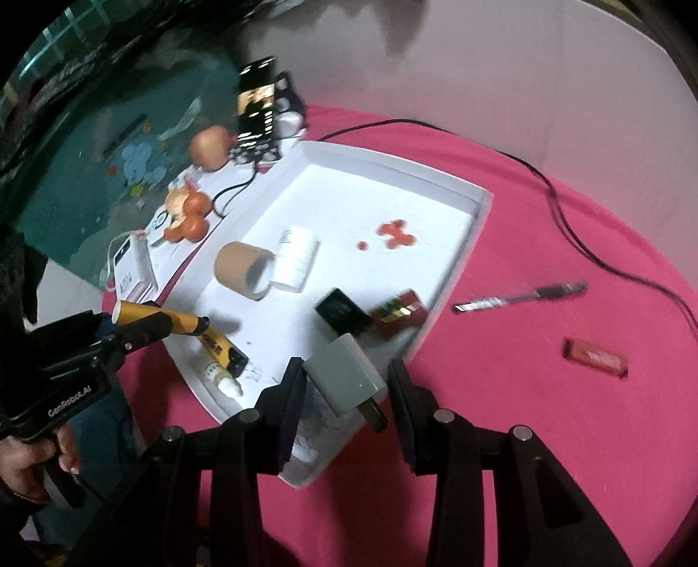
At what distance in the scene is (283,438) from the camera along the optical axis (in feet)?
0.25

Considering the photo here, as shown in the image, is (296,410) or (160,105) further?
(160,105)

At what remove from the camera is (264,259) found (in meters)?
0.25

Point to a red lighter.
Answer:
[595,356]

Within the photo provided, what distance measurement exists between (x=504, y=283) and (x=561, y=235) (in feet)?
0.33

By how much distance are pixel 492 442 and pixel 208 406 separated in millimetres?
226

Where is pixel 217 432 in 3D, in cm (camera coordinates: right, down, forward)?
(-4.0, 4.2, 6.8)

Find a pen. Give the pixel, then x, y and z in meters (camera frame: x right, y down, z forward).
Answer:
(518, 299), at (0.154, 0.005, 0.205)

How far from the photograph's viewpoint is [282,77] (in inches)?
11.72

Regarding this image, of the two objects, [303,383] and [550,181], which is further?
[550,181]

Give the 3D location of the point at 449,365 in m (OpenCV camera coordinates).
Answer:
(0.084, 0.058, 0.205)

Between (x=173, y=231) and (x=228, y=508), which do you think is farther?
(x=173, y=231)

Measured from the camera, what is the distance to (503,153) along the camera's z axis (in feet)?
0.92

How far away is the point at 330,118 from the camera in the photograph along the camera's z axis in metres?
0.40

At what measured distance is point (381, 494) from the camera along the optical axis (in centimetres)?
17.3

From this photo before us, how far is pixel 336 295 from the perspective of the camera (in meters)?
0.23

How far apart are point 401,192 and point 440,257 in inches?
3.76

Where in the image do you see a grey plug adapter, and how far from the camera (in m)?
(344, 374), 0.105 m

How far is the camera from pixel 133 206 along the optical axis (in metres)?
0.38

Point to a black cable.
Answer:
(595, 256)

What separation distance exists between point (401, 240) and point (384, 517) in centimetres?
25.8
